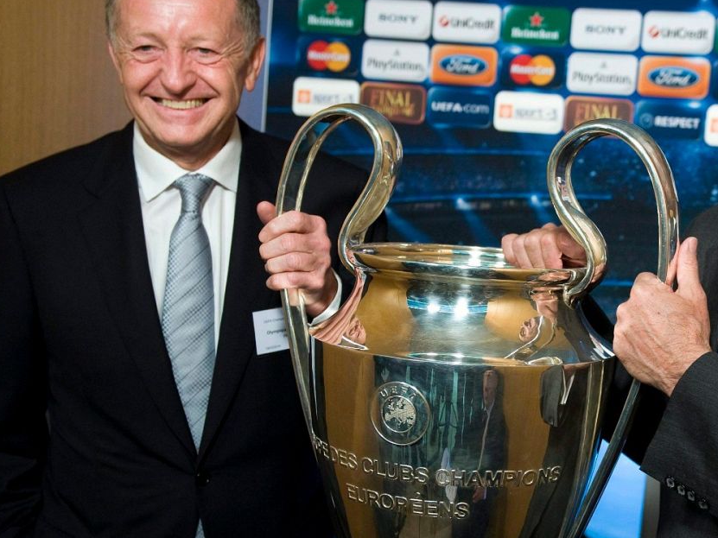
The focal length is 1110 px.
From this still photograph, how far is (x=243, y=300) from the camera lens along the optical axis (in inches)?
65.6

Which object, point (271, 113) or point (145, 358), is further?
point (271, 113)

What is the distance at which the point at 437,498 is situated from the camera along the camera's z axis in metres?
1.03

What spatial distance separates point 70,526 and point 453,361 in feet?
3.02

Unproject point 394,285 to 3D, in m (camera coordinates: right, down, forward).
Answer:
(0.04, 0.02, 1.10)

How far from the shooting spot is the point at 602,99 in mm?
3140

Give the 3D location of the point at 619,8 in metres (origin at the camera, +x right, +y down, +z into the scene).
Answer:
(0.73, -0.74, 3.08)

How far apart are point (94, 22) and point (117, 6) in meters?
1.24

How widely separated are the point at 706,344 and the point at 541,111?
2111mm

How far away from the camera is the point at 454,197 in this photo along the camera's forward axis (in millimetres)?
3280

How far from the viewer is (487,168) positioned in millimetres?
3260

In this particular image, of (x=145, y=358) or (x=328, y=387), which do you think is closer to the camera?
(x=328, y=387)

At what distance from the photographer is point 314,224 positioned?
139cm

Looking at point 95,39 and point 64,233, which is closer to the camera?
point 64,233

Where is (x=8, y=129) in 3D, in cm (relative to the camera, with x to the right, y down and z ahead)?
(-79, -32, 262)

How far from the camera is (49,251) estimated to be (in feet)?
5.64

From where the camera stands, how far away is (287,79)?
3.48 m

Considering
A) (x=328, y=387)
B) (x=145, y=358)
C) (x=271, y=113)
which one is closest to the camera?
(x=328, y=387)

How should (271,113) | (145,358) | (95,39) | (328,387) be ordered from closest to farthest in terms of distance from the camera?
(328,387) < (145,358) < (95,39) < (271,113)

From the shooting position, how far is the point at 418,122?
10.9 ft

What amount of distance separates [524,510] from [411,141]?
2378mm

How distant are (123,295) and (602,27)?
6.25ft

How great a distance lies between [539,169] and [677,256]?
2074mm
